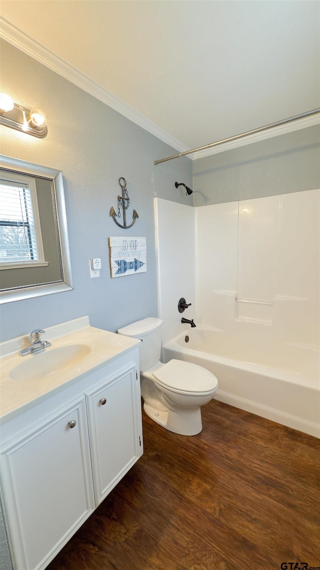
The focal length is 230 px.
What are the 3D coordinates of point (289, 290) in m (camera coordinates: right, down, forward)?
(1.24, 0.06, 2.23)

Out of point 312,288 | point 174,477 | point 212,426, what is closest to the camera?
point 174,477

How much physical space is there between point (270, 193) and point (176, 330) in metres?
1.64

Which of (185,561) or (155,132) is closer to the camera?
(185,561)

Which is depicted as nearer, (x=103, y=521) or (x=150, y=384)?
(x=103, y=521)

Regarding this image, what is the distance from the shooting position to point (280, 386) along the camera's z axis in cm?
175

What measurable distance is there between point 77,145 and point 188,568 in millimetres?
2197

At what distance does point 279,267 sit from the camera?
225 cm

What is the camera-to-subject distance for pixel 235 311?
2.56m

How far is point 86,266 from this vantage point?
1.52 m

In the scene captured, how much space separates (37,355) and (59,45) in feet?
5.16

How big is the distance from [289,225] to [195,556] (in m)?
2.35

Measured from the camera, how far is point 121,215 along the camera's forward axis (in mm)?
1749

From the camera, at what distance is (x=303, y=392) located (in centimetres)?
167

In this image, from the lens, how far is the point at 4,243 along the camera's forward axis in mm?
1123

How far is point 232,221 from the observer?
2469mm

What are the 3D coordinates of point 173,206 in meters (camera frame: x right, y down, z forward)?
(0.13, -0.78, 2.31)

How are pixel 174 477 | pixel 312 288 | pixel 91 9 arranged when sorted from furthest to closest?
1. pixel 312 288
2. pixel 174 477
3. pixel 91 9

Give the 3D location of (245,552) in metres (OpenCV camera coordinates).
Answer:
(0.39, 1.21, 1.05)

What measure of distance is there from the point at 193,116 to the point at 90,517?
8.86 feet

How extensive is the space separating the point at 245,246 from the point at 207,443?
1.80 metres

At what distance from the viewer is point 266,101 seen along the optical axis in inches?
66.7

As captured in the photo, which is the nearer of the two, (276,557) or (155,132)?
(276,557)
